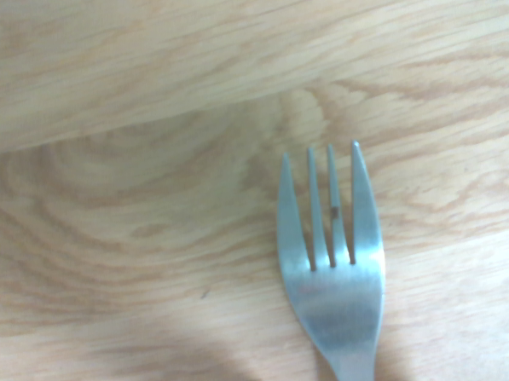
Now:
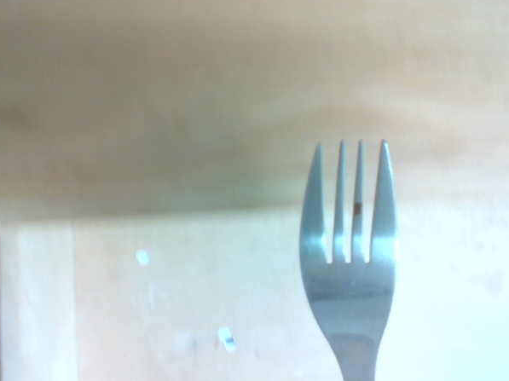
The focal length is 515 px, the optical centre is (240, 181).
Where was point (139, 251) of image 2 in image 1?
out of view
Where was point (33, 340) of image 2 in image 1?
out of view
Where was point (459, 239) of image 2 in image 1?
out of view
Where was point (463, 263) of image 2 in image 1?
out of view
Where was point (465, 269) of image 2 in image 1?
out of view
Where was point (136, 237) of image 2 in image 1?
out of view
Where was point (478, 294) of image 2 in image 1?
out of view
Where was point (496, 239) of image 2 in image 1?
out of view
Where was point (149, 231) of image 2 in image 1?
out of view
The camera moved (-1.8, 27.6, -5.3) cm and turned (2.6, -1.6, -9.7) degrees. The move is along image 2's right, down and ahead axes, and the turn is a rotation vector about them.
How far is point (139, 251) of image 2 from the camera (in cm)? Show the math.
Same point in image 1: out of view, so can't triangulate
Depth by eye ≈ 38.2 cm
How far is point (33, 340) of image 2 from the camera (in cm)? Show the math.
Same point in image 1: out of view, so can't triangulate
Depth by eye ≈ 31.3 cm
